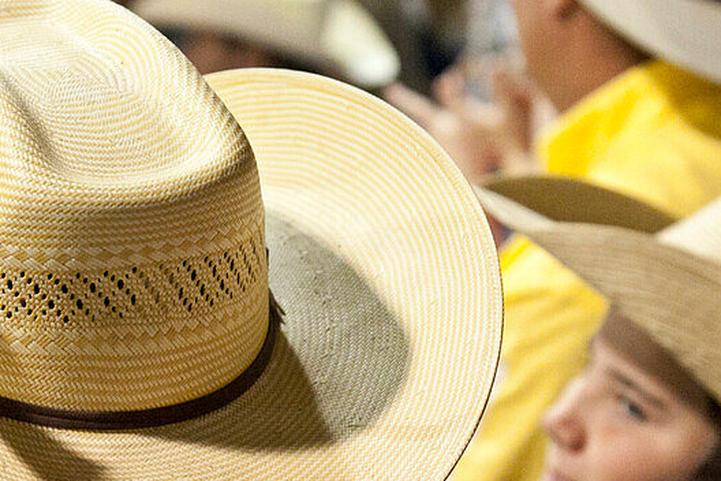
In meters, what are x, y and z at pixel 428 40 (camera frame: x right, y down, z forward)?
(0.23, -0.68, 4.82)

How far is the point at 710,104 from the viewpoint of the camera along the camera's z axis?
7.30 feet

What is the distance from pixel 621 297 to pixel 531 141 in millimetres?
1202

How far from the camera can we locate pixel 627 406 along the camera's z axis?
1505mm

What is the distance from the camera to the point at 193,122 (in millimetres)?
1004

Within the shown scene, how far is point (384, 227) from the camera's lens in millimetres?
1145

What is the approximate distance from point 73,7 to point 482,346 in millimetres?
420

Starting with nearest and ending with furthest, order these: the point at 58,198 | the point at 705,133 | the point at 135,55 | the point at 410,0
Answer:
the point at 58,198
the point at 135,55
the point at 705,133
the point at 410,0

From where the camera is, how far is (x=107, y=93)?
40.3 inches

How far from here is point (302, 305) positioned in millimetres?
1133

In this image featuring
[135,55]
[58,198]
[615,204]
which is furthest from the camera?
[615,204]

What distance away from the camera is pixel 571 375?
1781 mm

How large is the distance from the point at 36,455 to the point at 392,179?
0.37m

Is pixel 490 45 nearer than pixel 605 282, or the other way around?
pixel 605 282

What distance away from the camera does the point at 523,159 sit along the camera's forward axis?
245cm

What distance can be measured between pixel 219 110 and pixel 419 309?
222 millimetres

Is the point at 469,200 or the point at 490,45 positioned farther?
the point at 490,45

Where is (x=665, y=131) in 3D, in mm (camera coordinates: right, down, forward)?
(466, -166, 2174)

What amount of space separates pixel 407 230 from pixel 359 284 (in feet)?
0.19

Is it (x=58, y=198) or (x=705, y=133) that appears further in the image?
(x=705, y=133)

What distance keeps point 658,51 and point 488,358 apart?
3.98 feet

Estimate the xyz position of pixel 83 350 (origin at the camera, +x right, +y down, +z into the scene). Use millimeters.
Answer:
(-182, 72, 939)

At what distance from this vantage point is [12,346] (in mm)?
934
